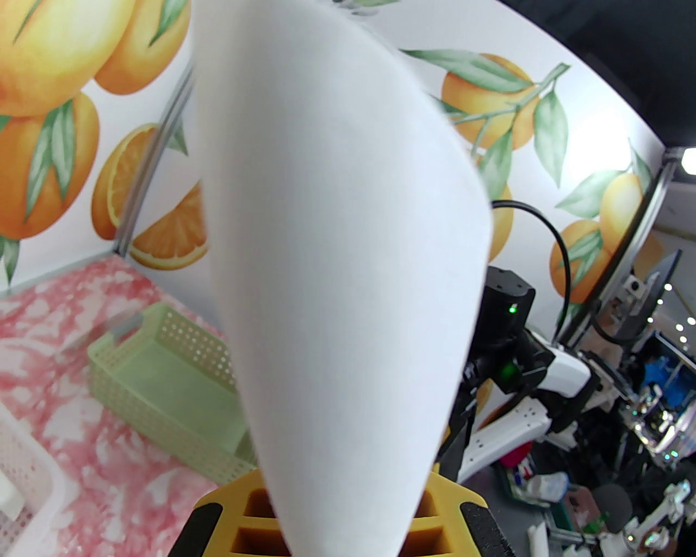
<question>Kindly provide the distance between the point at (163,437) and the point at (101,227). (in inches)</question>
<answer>20.7 inches</answer>
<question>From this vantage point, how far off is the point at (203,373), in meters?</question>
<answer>0.595 meters</answer>
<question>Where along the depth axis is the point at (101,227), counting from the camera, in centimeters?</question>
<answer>68.6 centimeters</answer>
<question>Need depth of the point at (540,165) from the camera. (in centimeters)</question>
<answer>62.2 centimeters</answer>
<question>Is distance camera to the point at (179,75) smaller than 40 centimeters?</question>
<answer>no</answer>
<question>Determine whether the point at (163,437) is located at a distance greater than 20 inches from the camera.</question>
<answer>no</answer>
